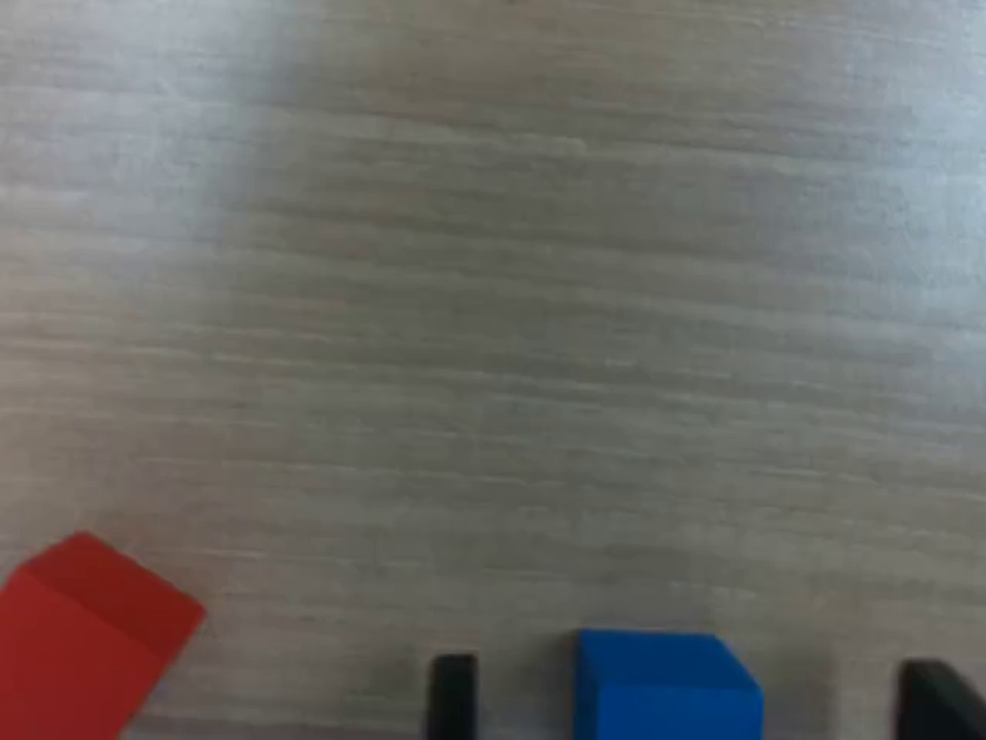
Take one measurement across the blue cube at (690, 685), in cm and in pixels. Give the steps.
True span ≈ 3.0 cm
Edges: (575, 685), (757, 685)
Span in the image = 757 - 575 = 182 px
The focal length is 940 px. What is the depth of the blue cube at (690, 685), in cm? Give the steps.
Depth = focal length · true span / span in the image = 940 · 3.0 / 182 = 15.5 cm
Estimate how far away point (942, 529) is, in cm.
16.8
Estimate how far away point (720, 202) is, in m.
0.164
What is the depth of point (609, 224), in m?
0.164
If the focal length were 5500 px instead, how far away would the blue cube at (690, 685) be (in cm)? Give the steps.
Depth = focal length · true span / span in the image = 5500 · 3.0 / 182 = 90.7 cm
